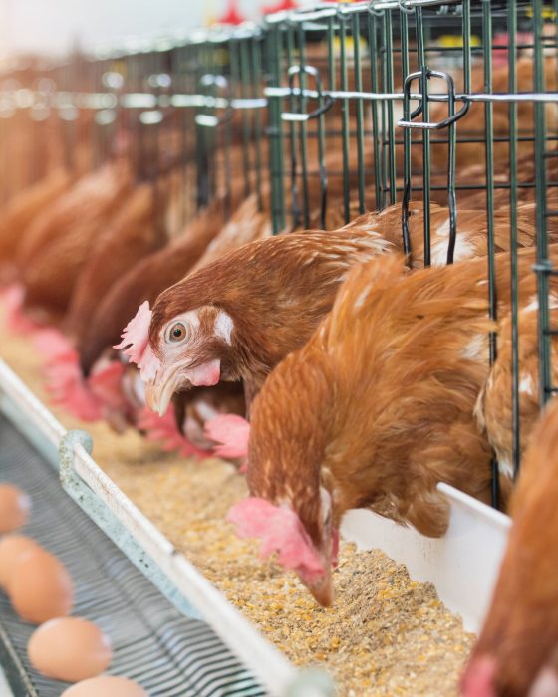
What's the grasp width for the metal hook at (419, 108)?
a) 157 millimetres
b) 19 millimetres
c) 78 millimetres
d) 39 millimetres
d) 39 millimetres
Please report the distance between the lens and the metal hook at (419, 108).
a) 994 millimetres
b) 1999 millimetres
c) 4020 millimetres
a) 994 millimetres
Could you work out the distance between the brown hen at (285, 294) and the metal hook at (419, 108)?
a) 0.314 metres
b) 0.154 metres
b) 0.154 metres
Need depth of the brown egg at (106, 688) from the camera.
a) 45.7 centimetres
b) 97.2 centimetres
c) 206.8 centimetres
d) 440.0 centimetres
b) 97.2 centimetres
